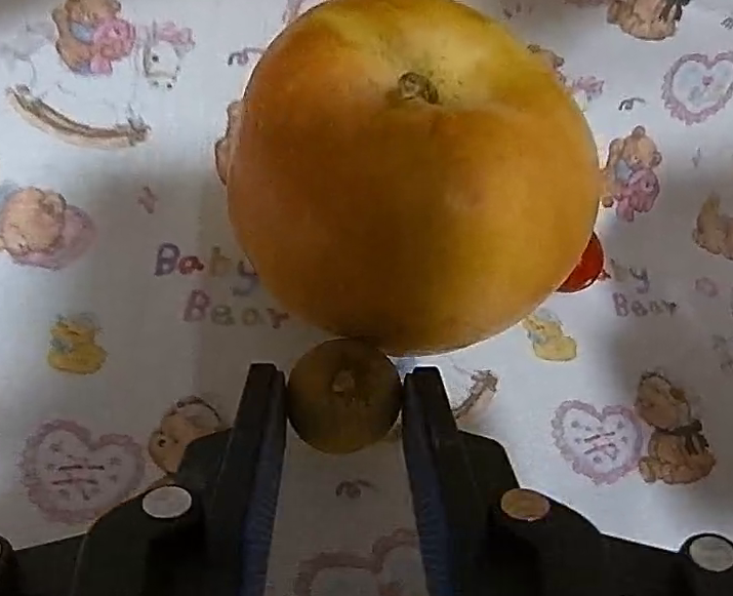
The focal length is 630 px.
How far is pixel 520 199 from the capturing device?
115 millimetres

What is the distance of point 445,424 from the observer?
0.329ft

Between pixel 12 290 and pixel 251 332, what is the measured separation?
6.8 cm

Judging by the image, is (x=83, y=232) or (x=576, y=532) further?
(x=83, y=232)

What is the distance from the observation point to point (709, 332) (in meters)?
0.197

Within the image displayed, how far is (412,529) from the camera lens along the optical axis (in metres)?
0.139

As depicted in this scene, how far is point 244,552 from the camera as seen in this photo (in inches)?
2.93

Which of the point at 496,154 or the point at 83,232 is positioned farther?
the point at 83,232

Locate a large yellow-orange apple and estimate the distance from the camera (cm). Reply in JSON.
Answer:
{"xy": [412, 168], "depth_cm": 10.7}

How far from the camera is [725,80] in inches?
7.73

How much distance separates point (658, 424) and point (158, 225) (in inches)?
6.17

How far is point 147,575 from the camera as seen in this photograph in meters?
0.065

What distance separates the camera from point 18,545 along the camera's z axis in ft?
0.378

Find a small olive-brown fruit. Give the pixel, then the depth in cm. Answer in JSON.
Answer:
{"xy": [345, 396], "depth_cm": 11.9}

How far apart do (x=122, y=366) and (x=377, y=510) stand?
7.1 cm

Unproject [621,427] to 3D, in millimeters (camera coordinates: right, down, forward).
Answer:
(72, 38, 167)

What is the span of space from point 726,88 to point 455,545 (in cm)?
20.5

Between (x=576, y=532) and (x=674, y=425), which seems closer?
(x=576, y=532)

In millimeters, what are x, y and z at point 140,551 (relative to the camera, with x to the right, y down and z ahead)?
(-26, 31, 68)
